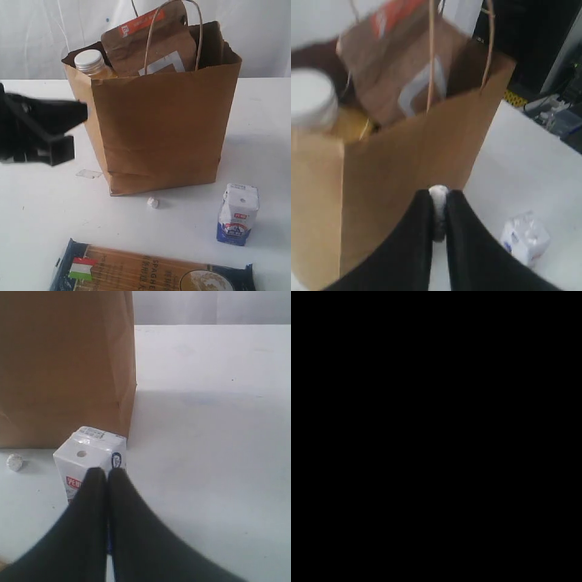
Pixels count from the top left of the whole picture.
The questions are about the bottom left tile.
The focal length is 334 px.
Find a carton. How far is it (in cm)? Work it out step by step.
Location: (87, 455)
Edge pixels: (60, 473), (121, 437)
Apparent size = sqrt((121 - 60)^2 + (473 - 437)^2) = 71 px
Actual size ≈ 5.8 cm
Distance = focal length * actual size / apparent size = 334 * 5.8 / 71 = 27.3 cm
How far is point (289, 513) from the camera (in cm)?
31.2
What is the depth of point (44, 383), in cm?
35.8
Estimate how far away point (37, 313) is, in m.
0.304
